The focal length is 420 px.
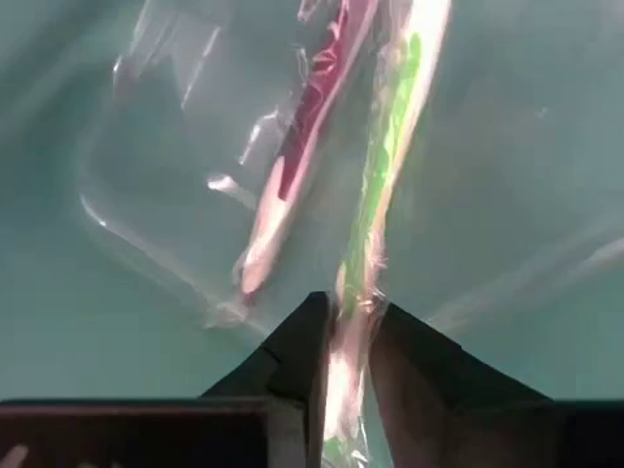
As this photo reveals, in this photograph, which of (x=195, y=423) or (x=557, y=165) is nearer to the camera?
(x=195, y=423)

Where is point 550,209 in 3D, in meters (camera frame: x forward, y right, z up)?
(0.127, 0.072, 0.007)

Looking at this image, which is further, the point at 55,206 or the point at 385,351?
the point at 55,206

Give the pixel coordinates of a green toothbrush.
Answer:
(390, 143)

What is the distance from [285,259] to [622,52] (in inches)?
4.36

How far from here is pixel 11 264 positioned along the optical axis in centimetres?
15.5

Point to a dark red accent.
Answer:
(300, 141)

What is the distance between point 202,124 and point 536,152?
0.316ft

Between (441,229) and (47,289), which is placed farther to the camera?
(47,289)

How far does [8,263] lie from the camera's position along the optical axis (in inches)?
6.11

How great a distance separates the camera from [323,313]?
9.3cm

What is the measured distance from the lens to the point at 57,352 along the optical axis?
16.3 centimetres

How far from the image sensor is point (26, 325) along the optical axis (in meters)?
0.160

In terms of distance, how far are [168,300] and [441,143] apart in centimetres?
11.7

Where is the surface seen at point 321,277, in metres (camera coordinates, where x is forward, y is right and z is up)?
(0.154, 0.004, -0.016)

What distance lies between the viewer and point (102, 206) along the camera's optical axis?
15.1 cm

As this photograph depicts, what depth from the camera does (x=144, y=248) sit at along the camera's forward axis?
160 millimetres

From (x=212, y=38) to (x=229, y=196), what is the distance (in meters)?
0.049

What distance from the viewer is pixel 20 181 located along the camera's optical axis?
146 millimetres
